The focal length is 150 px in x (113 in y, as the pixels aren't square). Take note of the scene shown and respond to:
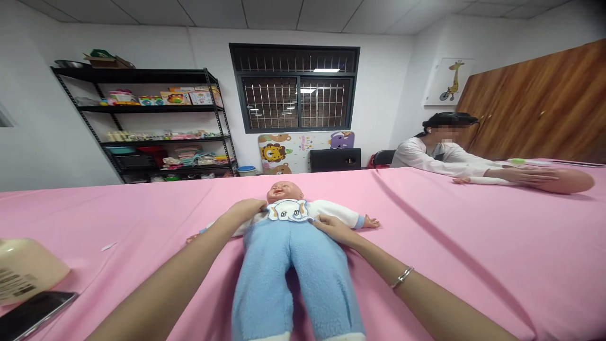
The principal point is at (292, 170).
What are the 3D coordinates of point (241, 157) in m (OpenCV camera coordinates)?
(-0.812, -0.268, 2.397)

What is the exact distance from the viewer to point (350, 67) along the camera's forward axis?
2113 mm

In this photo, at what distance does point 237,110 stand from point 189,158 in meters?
1.179

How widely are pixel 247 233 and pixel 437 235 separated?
0.448 meters

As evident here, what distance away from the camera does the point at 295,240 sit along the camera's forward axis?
11.89 inches

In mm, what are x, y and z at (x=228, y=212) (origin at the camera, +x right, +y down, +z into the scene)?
(-146, 128, 344)

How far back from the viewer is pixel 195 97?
69.09 inches

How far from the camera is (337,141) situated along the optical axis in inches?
97.76

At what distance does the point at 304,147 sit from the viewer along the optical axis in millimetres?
2409

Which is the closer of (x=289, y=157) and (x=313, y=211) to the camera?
(x=313, y=211)

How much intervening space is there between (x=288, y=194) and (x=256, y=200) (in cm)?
9.4

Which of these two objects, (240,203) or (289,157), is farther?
(289,157)

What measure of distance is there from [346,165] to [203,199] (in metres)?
2.386

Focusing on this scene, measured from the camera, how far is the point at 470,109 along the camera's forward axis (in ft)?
6.723

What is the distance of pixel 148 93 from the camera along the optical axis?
182.9cm

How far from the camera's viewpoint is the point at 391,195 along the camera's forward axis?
1.893ft

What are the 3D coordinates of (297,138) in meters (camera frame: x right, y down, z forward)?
(0.071, -0.642, 2.291)

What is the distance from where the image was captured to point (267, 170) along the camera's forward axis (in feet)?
7.893

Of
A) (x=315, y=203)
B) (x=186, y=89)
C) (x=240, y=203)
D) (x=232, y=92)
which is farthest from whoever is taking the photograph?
(x=232, y=92)

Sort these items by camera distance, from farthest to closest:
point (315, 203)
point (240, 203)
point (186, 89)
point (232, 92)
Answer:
point (232, 92), point (186, 89), point (315, 203), point (240, 203)

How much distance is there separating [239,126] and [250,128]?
162mm

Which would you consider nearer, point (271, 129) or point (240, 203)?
point (240, 203)

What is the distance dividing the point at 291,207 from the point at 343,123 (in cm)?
247.3
